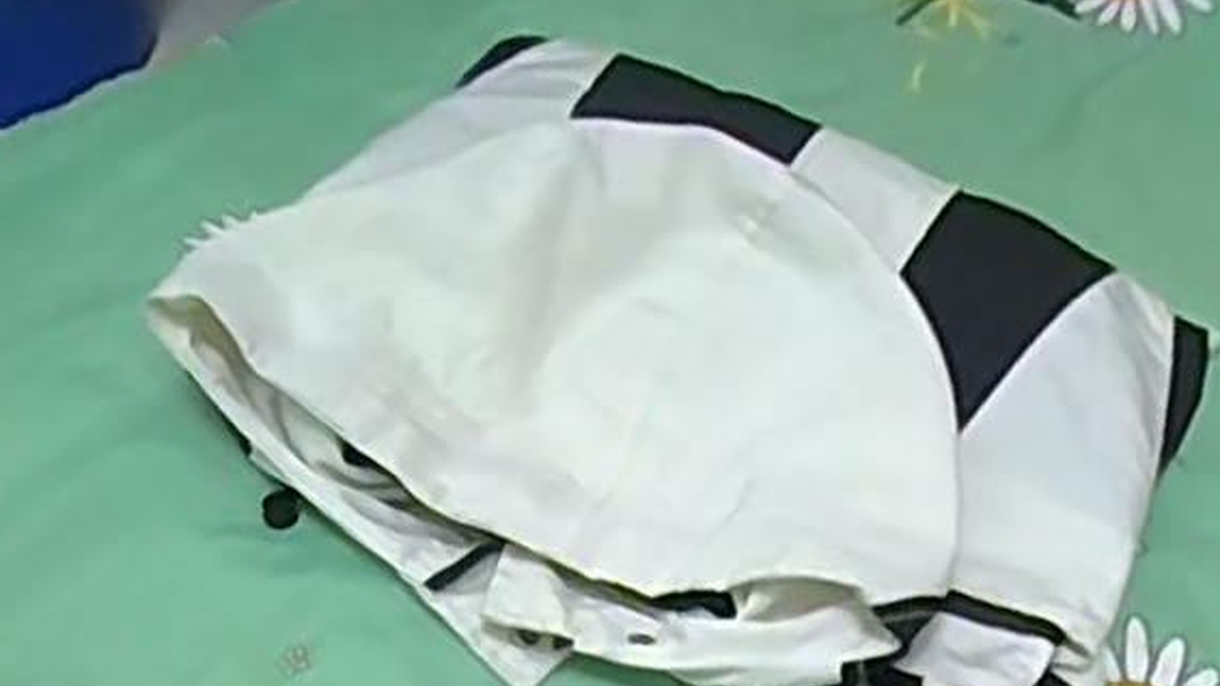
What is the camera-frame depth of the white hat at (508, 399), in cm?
58.0
